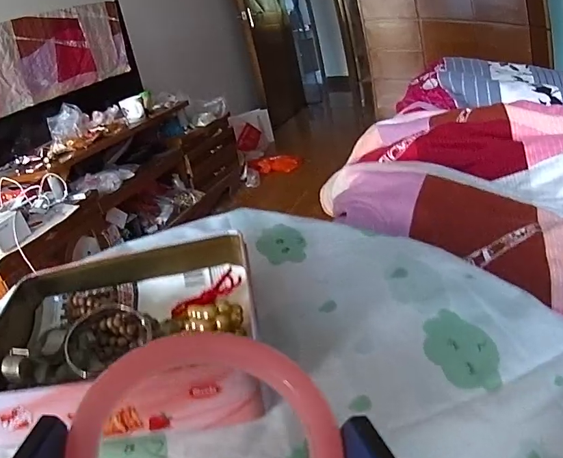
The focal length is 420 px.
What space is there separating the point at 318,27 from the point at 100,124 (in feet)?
10.87

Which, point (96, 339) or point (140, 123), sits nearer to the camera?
point (96, 339)

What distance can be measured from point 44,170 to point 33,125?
0.29m

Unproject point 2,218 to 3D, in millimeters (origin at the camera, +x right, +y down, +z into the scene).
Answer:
(-771, -62, 992)

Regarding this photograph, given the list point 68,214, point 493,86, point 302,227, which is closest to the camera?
point 302,227

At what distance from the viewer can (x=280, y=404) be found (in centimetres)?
22.6

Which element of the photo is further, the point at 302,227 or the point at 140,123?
the point at 140,123

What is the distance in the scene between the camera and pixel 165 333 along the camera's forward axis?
279 mm

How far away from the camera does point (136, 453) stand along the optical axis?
7.86 inches

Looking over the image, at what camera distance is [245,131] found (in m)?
2.67

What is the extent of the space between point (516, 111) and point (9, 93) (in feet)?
4.93

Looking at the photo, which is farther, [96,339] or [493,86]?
[493,86]

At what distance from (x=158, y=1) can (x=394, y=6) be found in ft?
5.03

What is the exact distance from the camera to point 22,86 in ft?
4.16

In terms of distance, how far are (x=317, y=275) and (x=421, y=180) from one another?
282mm

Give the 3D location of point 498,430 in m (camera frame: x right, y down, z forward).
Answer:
(0.118, 0.095, 0.179)

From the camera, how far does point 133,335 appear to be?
10.69 inches

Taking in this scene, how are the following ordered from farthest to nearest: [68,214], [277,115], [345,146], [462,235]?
[277,115] → [345,146] → [68,214] → [462,235]

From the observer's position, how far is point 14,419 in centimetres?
19.3

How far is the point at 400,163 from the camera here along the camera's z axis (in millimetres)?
606

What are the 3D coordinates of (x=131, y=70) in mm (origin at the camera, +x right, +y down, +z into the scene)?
(-658, -775, 1791)

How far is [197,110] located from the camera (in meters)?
1.91

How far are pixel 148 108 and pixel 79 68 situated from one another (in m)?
0.35
